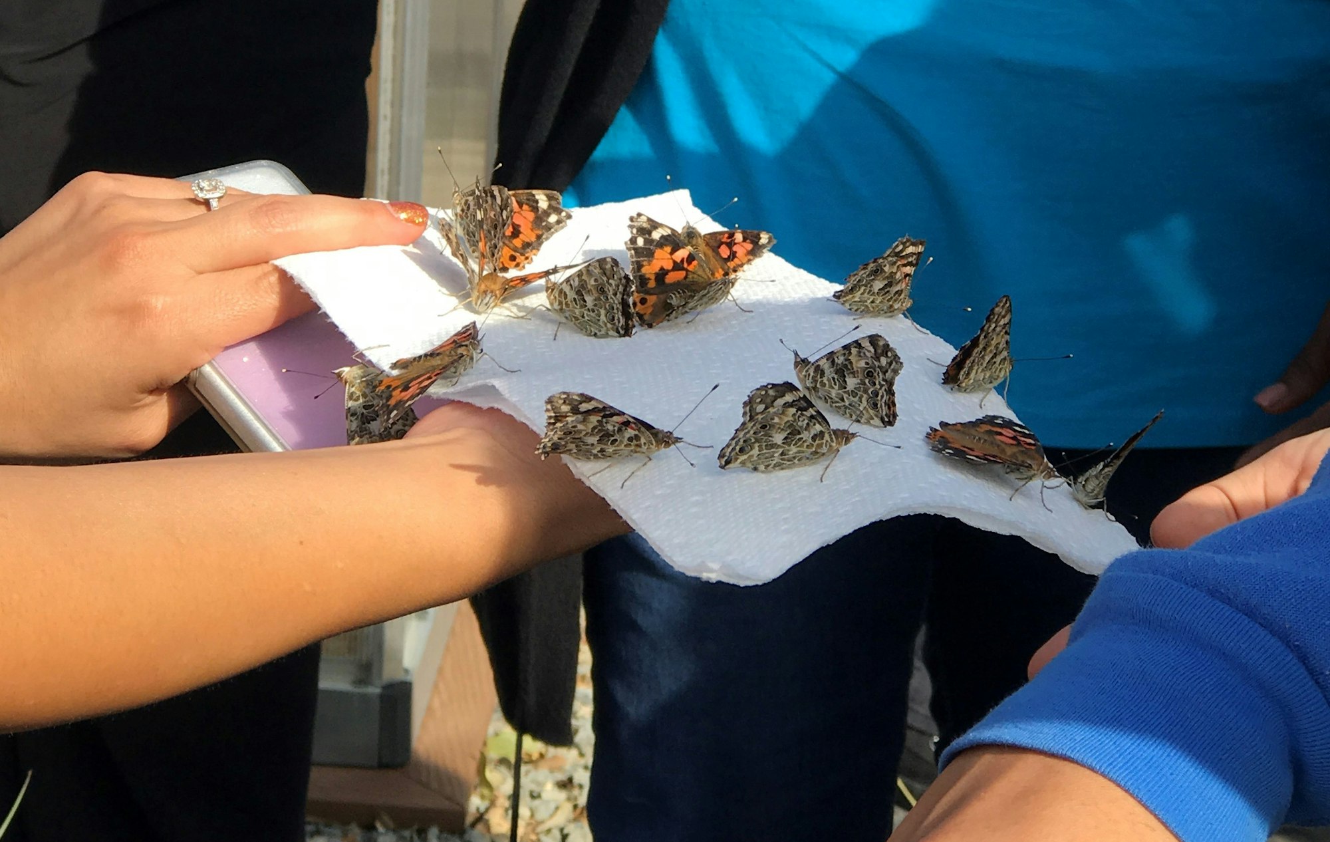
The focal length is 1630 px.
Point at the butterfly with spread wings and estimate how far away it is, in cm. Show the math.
Pixel: (685, 266)
Edge pixels: (634, 279), (774, 242)
Size in pixels = sqrt((774 - 634)^2 + (279 - 242)^2) = 145 px
Physical size ≈ 4.9 cm
Distance from the camera = focal length * physical size / size in pixels = 1630 * 4.9 / 145 = 55.1 cm
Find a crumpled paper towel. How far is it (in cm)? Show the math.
Pixel: (677, 376)
Edge pixels: (291, 257), (1129, 549)
Size in pixels = sqrt((1129 - 291)^2 + (549 - 257)^2) = 887 px
Physical size ≈ 27.6 cm
Distance from the camera = focal length * physical size / size in pixels = 1630 * 27.6 / 887 = 50.7 cm
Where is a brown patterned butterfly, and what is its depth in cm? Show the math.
Pixel: (602, 431)
Edge pixels: (545, 425), (703, 447)
Size in pixels = sqrt((703 - 545)^2 + (447 - 425)^2) = 160 px
Physical size ≈ 4.6 cm
Distance from the camera = focal length * physical size / size in pixels = 1630 * 4.6 / 160 = 46.9 cm
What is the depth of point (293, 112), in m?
0.71
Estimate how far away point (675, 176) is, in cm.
65.5
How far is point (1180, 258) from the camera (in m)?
0.63
